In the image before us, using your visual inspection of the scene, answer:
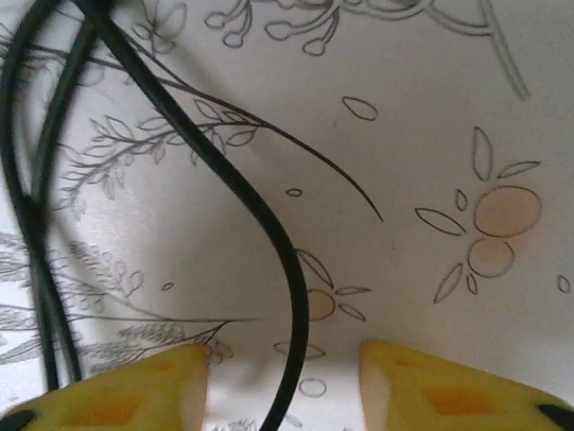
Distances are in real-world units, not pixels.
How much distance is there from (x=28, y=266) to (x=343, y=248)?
0.07 m

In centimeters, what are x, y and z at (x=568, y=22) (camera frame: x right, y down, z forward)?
(4.7, -3.2, 6.8)

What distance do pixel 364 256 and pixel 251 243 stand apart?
0.075ft

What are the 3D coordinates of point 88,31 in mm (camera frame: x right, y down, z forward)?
(-34, -31, 68)

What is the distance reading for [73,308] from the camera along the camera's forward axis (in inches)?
3.55

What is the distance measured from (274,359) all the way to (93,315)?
41mm

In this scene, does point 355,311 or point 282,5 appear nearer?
point 282,5

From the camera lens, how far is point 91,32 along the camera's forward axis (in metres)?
0.07

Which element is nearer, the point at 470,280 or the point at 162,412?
the point at 162,412

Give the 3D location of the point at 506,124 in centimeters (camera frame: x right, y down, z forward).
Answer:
(3.9, -1.6, 7.4)

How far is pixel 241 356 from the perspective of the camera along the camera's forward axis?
0.09 m

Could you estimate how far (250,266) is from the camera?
0.09 meters

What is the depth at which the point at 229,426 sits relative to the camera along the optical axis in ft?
0.34

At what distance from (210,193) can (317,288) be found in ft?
0.10

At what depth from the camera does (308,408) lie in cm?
9.9

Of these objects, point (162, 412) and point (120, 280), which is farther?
point (120, 280)

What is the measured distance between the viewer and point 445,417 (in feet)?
0.20

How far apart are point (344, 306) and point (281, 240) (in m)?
0.02

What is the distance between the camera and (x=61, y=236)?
0.08 m

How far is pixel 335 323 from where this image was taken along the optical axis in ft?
0.30
